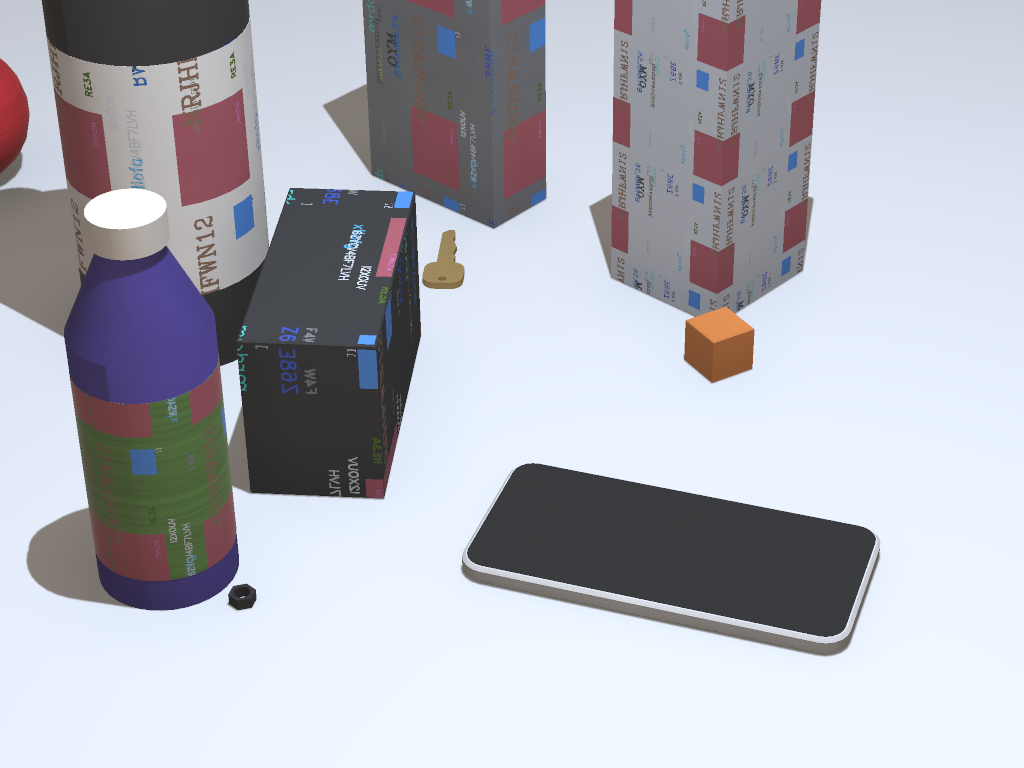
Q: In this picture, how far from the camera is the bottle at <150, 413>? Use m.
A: 0.855
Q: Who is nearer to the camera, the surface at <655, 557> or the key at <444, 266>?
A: surface at <655, 557>
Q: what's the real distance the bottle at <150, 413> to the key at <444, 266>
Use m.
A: 0.289
